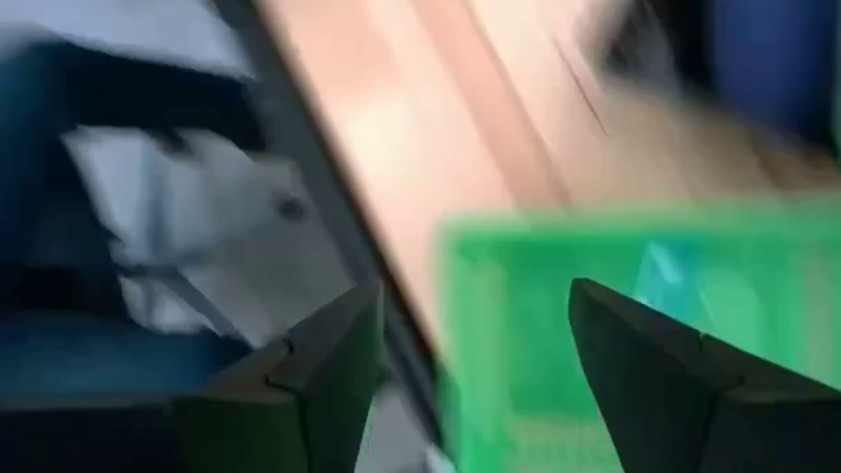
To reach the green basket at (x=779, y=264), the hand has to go right.
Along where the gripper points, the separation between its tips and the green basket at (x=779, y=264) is 7.5 centimeters.
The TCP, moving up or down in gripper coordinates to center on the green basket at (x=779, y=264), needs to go 2.7 centimeters down.
